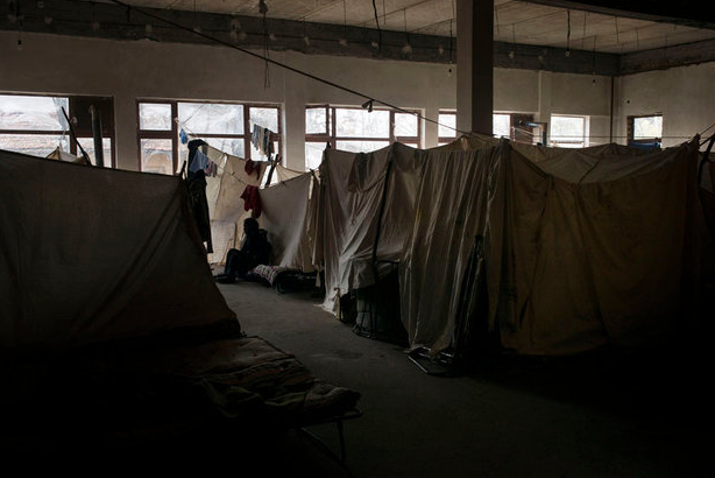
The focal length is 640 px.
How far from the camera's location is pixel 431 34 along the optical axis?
11.9 m

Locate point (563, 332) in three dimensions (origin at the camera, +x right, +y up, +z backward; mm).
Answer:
(1583, -722, -4935)

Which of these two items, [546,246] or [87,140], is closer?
[546,246]

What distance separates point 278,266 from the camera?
27.2 feet

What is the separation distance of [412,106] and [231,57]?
343cm

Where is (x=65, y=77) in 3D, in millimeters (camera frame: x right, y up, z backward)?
(-4274, 2363, -9437)

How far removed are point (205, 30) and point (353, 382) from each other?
24.5 feet

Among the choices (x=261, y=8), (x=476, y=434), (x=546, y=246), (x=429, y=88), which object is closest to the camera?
(x=476, y=434)

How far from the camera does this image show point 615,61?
13880mm

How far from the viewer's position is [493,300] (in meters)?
4.67

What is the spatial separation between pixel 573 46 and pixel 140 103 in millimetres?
8587

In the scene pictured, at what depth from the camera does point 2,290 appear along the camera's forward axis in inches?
145

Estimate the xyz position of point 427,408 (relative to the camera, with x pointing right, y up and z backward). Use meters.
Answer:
(0.44, -1.07, -4.03)

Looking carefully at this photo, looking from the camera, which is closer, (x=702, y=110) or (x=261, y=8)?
(x=261, y=8)

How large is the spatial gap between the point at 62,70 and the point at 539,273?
7773 millimetres

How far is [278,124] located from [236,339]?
24.1ft

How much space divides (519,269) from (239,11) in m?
7.22

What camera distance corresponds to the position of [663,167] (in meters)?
5.15

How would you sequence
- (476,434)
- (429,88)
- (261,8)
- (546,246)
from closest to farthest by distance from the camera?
(476,434) → (546,246) → (261,8) → (429,88)

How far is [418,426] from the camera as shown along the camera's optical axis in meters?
3.75

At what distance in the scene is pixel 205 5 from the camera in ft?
31.8

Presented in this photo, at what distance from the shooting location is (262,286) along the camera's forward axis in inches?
332

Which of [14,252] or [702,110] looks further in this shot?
[702,110]
